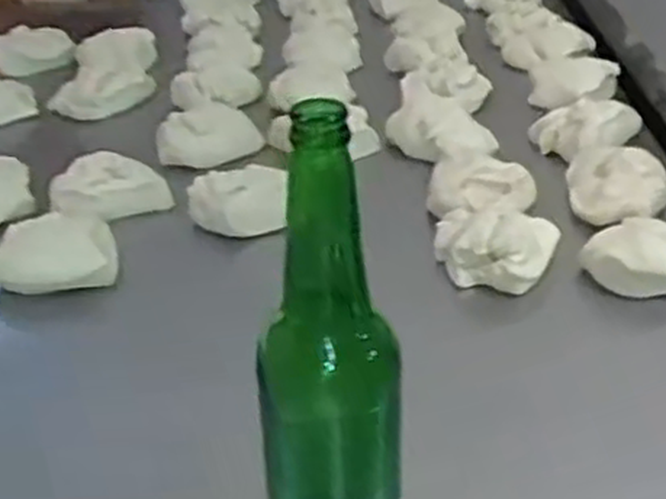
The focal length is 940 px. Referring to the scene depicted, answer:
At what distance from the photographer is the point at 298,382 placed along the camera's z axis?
473 millimetres

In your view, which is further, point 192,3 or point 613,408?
point 192,3

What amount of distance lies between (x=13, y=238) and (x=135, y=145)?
0.314m

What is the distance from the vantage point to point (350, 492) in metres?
0.502

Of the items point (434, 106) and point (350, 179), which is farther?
point (434, 106)

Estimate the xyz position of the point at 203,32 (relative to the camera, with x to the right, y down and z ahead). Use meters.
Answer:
(-0.160, -0.268, 1.165)

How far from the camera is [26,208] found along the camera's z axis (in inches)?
33.71

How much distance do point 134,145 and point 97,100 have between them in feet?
0.221

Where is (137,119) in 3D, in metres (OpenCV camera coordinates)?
(-0.217, -0.144, 1.046)

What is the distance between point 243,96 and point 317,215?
61.5 cm

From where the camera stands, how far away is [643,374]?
736mm

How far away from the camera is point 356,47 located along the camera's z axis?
116.6cm

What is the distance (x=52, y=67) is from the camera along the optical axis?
113.1 cm

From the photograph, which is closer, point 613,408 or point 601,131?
point 613,408

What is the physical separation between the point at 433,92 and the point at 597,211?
25.9 cm

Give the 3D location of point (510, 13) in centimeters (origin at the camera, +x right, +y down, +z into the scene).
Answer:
(22.6, -30.0, 119.1)

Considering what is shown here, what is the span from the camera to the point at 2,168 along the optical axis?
0.870m

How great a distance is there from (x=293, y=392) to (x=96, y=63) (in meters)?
0.734

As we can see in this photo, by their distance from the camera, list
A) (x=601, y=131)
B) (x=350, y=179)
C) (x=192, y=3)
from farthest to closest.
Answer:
(x=192, y=3), (x=601, y=131), (x=350, y=179)

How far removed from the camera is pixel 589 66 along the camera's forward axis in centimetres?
107.3

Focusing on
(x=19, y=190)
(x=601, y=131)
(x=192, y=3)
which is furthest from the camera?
(x=192, y=3)

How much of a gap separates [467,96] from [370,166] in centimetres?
17.2

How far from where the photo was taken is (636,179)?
2.749 ft
